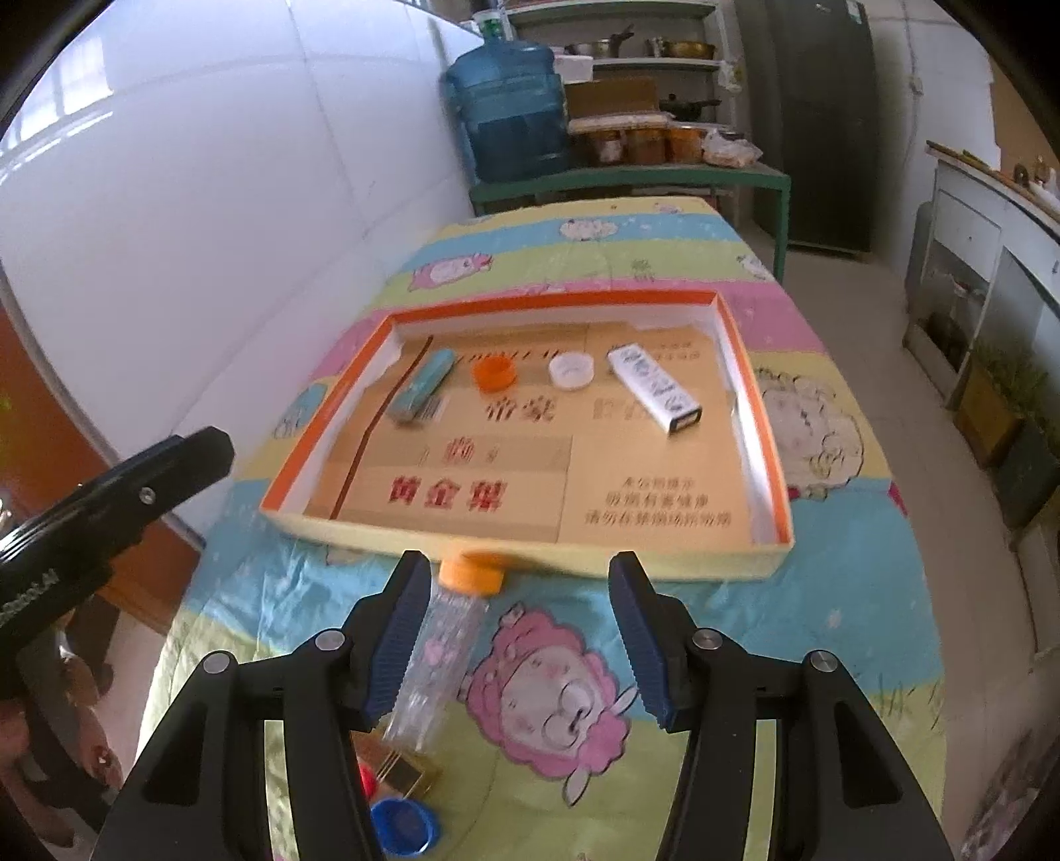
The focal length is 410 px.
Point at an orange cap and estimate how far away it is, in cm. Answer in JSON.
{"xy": [495, 373], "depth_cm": 29.4}
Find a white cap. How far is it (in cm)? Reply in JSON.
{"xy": [570, 369], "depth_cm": 27.6}
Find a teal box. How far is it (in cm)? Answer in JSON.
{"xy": [424, 388], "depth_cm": 29.5}
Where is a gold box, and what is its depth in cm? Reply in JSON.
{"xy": [398, 765], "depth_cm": 13.0}
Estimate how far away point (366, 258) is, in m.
0.503
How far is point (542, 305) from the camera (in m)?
0.333
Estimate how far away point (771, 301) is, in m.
0.326
